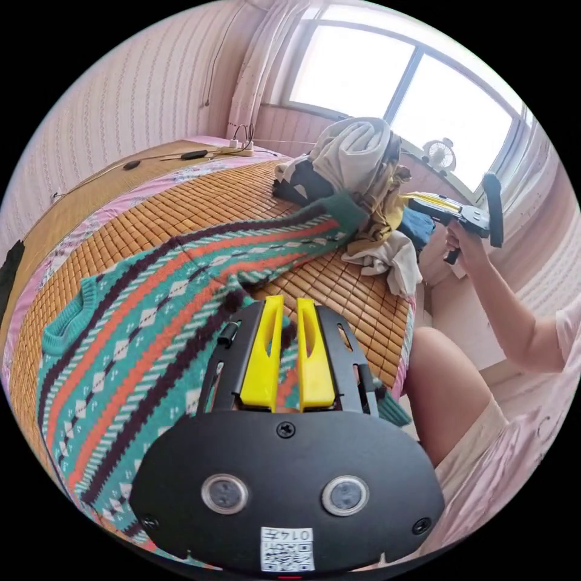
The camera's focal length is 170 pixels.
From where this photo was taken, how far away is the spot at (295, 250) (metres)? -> 0.366
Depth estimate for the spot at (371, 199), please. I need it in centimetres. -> 33.6
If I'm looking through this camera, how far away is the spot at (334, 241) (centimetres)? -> 44.8
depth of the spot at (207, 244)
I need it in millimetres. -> 328
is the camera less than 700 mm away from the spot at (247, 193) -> yes
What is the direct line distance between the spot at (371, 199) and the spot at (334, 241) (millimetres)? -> 149
